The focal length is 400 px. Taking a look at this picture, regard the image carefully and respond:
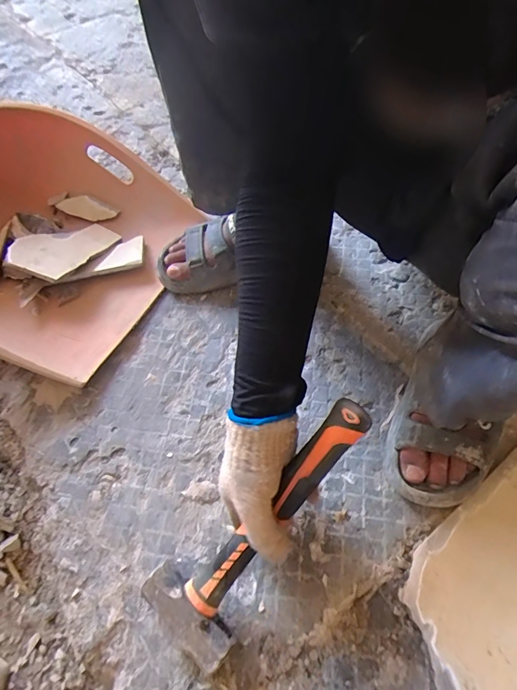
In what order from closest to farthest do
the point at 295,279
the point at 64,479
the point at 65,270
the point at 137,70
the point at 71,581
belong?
the point at 295,279 → the point at 71,581 → the point at 64,479 → the point at 65,270 → the point at 137,70

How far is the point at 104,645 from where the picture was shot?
403 millimetres

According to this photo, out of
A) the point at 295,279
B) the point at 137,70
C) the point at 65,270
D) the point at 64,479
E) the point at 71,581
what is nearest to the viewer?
the point at 295,279

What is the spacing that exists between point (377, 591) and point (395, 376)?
261 mm

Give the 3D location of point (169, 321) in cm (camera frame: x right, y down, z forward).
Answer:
(-13.7, -3.7, 61.9)

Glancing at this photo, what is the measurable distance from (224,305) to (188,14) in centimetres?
35.7

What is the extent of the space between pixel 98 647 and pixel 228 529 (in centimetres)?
16.6

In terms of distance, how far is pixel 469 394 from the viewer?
0.988 feet

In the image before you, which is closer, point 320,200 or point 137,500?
point 320,200

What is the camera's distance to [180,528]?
459 mm

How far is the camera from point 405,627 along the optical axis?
404 mm

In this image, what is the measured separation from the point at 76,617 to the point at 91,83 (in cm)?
122.6

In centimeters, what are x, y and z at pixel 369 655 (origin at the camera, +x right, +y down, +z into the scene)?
(10.9, 30.5, 39.4)

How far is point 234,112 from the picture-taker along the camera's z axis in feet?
1.394

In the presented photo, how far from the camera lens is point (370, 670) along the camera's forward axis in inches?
15.24

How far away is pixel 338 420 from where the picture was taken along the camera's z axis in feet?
1.254

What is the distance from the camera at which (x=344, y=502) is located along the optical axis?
0.468 meters

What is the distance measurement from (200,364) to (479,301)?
40.0 centimetres

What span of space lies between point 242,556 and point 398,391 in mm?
292

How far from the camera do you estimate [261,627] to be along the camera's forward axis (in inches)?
16.03

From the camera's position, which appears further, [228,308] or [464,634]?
[228,308]

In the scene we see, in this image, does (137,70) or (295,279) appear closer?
(295,279)

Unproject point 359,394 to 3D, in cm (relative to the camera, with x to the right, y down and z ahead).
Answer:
(13.7, 6.7, 54.3)
